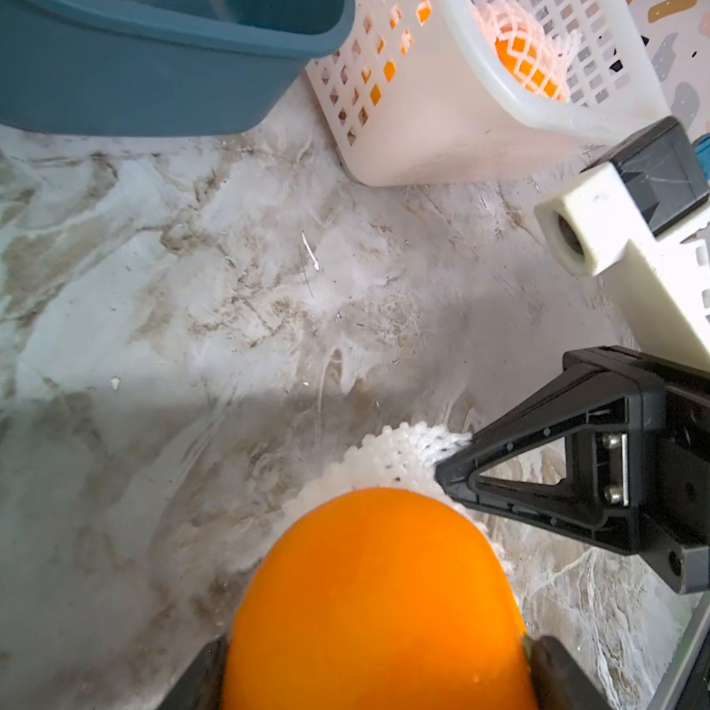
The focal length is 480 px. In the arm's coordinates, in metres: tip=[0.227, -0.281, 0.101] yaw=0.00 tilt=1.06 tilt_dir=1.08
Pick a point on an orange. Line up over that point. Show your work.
Orange: pixel (380, 592)
Spot straight below the gripper: (376, 665)
Offset right in the image ≈ -0.011 m
Offset up in the image ≈ 0.011 m
Image right, in the arm's axes = (cos(yaw), sin(yaw)) = (cos(0.00), sin(0.00)) = (1.000, 0.000)
Image up, in the arm's axes = (-sin(yaw), cos(yaw)) = (0.000, 1.000)
Move = offset right × image right + offset up × image up = -0.011 × (1.000, 0.000) + 0.011 × (0.000, 1.000) = (-0.011, 0.011) m
Goal = tip + move = (0.227, -0.281) + (-0.011, 0.011) = (0.216, -0.270) m
Distance to move = √((-0.011)² + 0.011²) = 0.016 m
Lined up already (within 0.02 m)? 0.016 < 0.02, so yes
